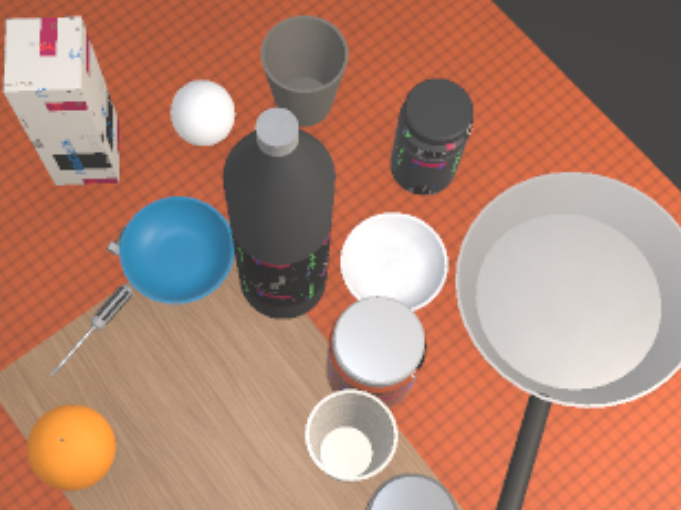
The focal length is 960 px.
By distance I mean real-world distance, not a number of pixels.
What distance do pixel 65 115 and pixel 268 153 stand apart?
27.3 cm

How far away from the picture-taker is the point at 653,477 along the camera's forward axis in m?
0.92

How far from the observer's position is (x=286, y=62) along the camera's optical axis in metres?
1.02

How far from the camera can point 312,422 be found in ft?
2.73

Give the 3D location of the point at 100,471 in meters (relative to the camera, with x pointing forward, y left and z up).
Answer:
(0.846, 0.217, -0.195)

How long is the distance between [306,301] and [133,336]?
0.18m

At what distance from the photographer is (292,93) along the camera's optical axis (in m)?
0.95

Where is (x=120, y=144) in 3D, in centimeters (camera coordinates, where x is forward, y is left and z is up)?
(102.0, 23.2, 11.6)

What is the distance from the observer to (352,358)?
0.83 metres

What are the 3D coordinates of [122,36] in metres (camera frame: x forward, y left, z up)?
(1.066, 0.237, 0.237)

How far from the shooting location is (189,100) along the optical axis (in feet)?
3.18

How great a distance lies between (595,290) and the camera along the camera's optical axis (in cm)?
97.9

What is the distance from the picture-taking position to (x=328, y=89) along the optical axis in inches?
37.72

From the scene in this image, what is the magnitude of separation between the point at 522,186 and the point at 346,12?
0.29m

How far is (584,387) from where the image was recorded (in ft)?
3.09
